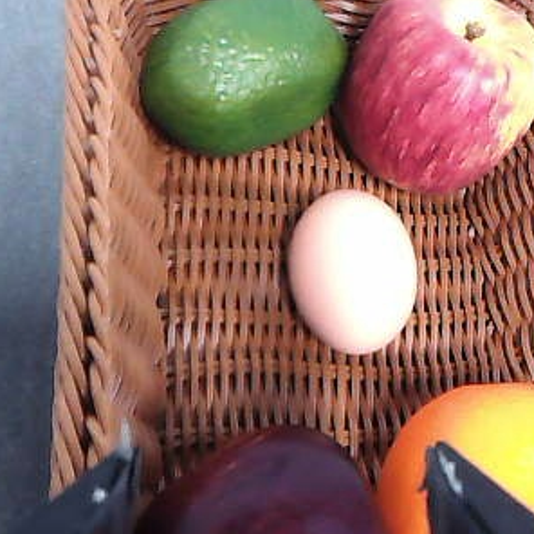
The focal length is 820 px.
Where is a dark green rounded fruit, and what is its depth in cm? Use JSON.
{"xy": [244, 67], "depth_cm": 27.5}
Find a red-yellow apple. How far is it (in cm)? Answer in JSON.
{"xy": [444, 83], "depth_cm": 27.8}
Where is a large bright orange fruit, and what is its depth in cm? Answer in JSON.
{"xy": [522, 432], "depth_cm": 23.3}
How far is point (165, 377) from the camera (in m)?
0.271
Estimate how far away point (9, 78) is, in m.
0.321
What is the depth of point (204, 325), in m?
0.283
